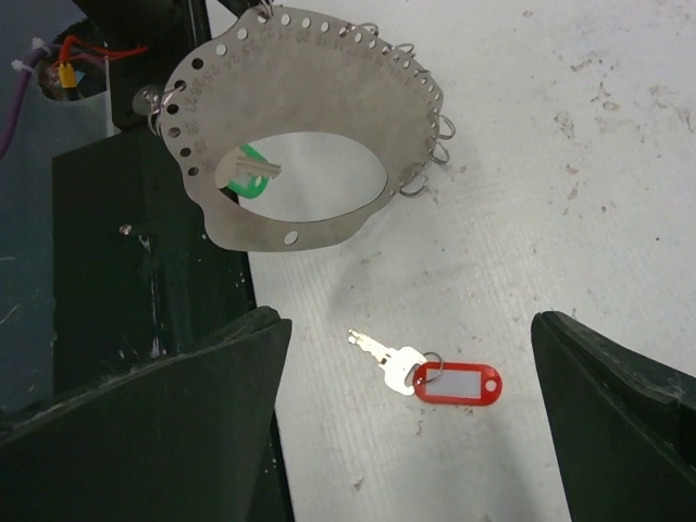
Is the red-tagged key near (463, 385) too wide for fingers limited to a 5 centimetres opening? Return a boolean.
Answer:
False
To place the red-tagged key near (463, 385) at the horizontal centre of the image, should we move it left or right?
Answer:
Left.
